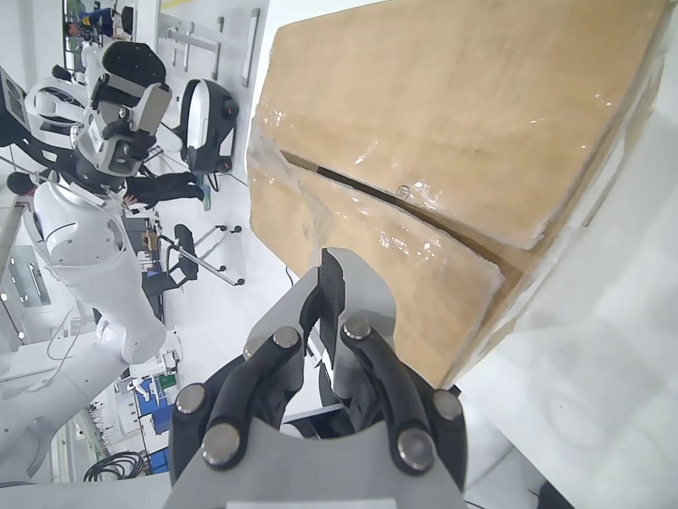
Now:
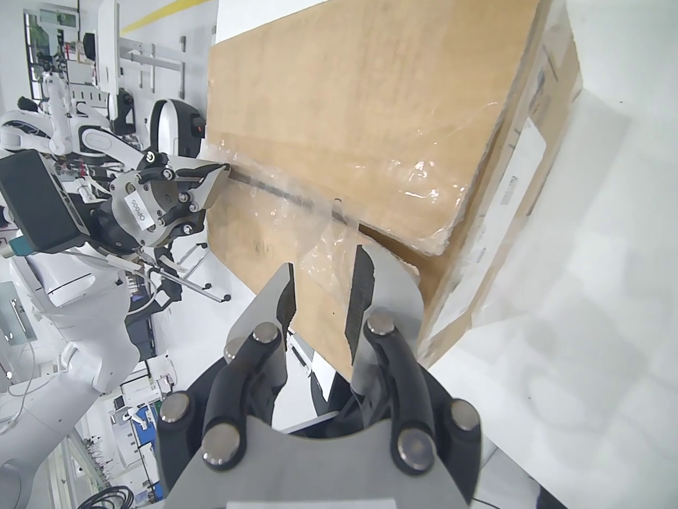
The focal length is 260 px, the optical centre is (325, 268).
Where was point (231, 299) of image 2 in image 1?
[245, 284]
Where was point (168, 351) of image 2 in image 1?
[176, 327]
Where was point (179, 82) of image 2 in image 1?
[213, 63]
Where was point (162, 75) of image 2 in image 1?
[197, 55]
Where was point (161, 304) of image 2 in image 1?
[176, 282]
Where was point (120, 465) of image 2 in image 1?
[119, 432]
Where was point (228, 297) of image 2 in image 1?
[241, 281]
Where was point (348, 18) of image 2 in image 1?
[449, 8]
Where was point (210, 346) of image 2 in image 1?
[219, 328]
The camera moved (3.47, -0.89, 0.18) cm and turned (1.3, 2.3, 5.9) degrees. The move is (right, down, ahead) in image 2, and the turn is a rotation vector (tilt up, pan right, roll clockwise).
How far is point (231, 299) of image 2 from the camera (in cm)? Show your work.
Same point in image 1: (245, 284)
Lens distortion: small
With the camera's turn undone = (245, 284) rotated by (-1.3, -2.3, -5.9) degrees = (236, 299)
Parallax in x = 236 − 231 = 5 px, too small to triangulate
Depth ≈ 230.6 cm
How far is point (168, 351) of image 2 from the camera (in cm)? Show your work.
Same point in image 1: (176, 327)
Lens distortion: small
With the camera's turn undone = (176, 327) rotated by (-1.3, -2.3, -5.9) degrees = (168, 351)
Parallax in x = 168 − 168 = 0 px, too small to triangulate
Depth ≈ 473.4 cm
